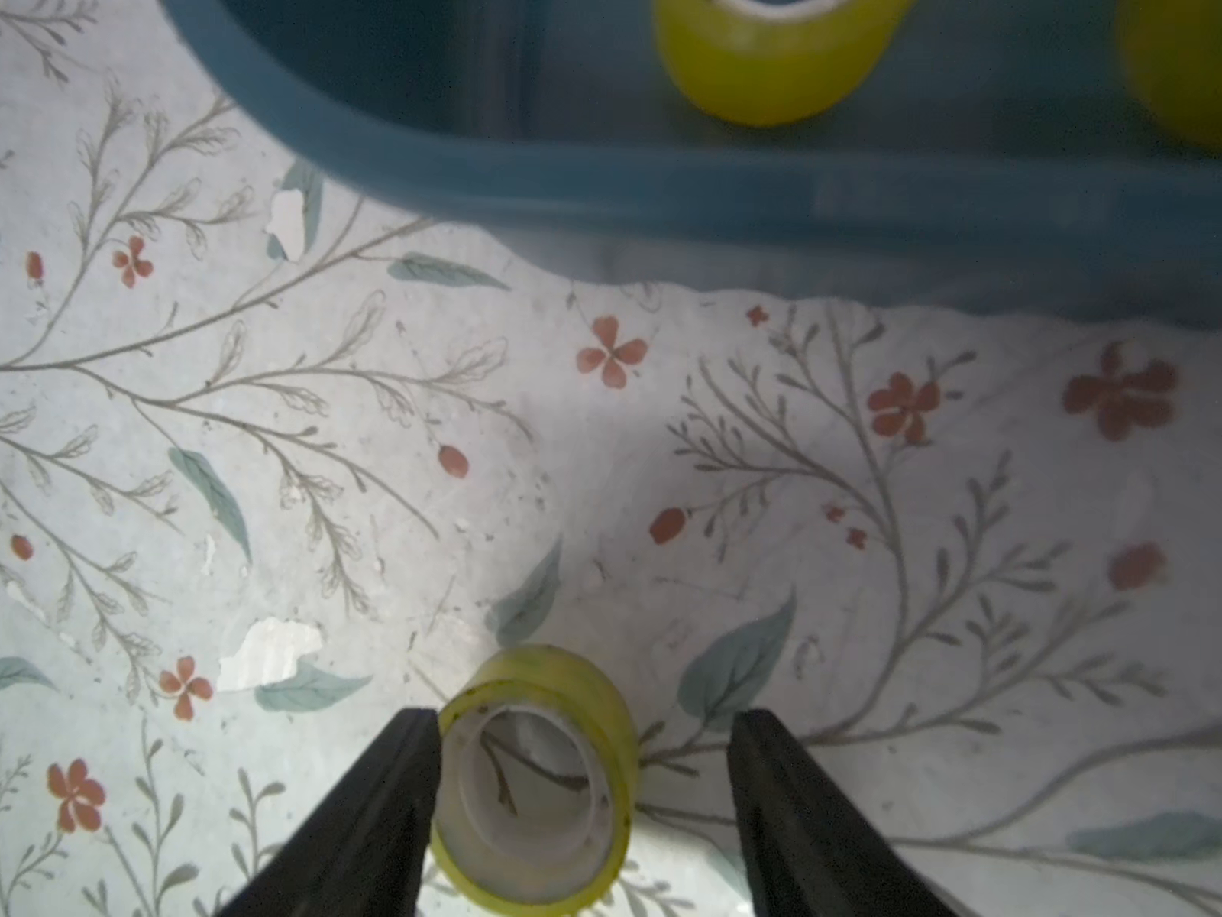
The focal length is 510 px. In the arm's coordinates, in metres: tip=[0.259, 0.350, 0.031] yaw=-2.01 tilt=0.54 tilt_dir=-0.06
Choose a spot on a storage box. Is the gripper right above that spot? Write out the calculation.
Storage box: at (729, 190)
Going straight down, the gripper lands at: (588, 735)
Offset right in the image ≈ 0.023 m
Offset up in the image ≈ 0.068 m
Image right, in the arm's axes = (cos(yaw), sin(yaw)) = (cos(-2.01), sin(-2.01)) = (-0.425, -0.905)
Image up, in the arm's axes = (-sin(yaw), cos(yaw)) = (0.905, -0.425)
Move = offset right × image right + offset up × image up = 0.023 × (-0.425, -0.905) + 0.068 × (0.905, -0.425) = (0.052, -0.050) m
New position = tip + move = (0.259, 0.350) + (0.052, -0.050) = (0.311, 0.300) m
Distance to move = √(0.052² + (-0.050)²) = 0.072 m
Lined up (within 0.02 m)? 0.072 ≥ 0.02, so no
